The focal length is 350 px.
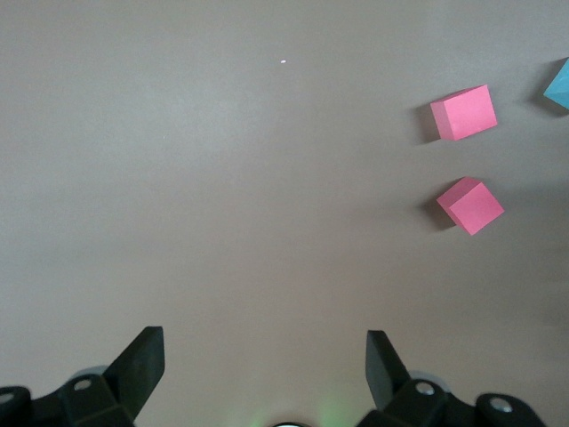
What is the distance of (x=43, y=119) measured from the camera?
589 mm

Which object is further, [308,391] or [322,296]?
[308,391]

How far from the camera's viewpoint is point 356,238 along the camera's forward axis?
23.72 inches

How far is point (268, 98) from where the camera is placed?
554 millimetres

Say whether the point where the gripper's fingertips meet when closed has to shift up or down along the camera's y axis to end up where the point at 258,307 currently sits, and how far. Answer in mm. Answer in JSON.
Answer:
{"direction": "down", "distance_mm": 107}

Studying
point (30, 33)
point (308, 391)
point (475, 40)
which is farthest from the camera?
point (308, 391)

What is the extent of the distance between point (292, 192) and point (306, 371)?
1.173ft

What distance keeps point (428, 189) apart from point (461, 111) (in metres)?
0.14

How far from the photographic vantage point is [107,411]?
88 mm

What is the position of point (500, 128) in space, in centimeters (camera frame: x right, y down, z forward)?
(33.7, -14.0, 54.1)

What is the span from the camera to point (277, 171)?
58.3 cm

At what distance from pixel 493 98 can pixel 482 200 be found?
16.3cm

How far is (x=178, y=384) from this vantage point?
0.71 metres

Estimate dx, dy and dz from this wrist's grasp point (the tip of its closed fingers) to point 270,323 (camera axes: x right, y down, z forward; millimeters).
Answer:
(-21, 140, 492)

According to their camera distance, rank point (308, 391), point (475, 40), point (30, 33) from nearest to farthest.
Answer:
point (475, 40), point (30, 33), point (308, 391)

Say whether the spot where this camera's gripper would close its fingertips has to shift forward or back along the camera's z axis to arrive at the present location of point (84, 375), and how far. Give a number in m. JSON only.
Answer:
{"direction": "back", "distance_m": 0.055}

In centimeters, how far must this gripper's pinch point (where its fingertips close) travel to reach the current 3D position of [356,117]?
46.3

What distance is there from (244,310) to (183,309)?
4.65 inches

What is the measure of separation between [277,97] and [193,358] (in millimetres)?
525

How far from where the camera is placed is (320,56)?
1.748ft

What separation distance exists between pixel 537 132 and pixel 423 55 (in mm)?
218

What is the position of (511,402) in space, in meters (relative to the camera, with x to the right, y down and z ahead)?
(0.063, 0.052, 0.095)

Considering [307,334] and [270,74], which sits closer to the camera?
[270,74]

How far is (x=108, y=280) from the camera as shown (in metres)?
0.66

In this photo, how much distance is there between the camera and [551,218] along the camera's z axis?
57.0cm

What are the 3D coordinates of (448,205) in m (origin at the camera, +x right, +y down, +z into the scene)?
(0.248, -0.019, 0.528)

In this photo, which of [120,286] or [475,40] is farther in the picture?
[120,286]
